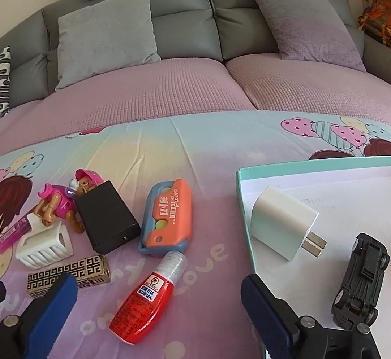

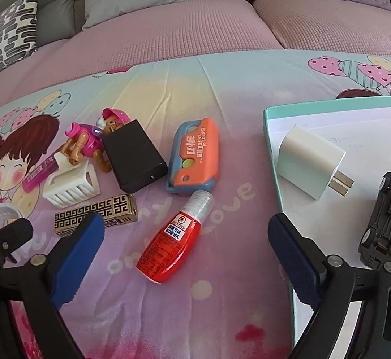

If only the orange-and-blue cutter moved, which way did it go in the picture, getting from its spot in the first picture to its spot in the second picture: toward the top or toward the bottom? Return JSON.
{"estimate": "toward the top"}

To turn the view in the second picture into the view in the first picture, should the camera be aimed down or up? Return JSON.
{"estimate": "up"}

